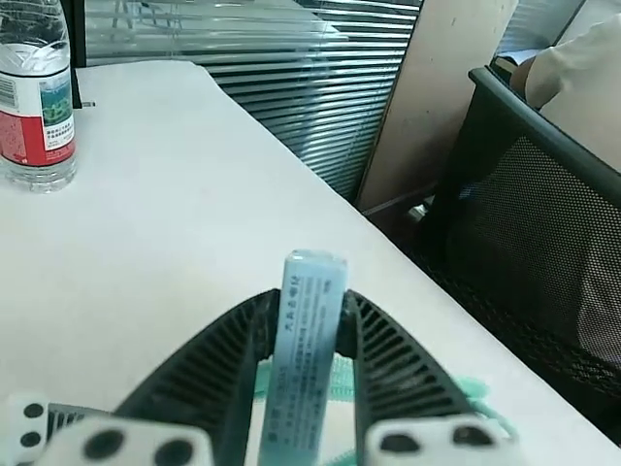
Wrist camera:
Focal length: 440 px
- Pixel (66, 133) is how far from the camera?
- roughly 39 cm
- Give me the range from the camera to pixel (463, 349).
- roughly 42 cm
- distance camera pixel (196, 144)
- roughly 52 cm
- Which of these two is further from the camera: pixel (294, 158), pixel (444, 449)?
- pixel (294, 158)
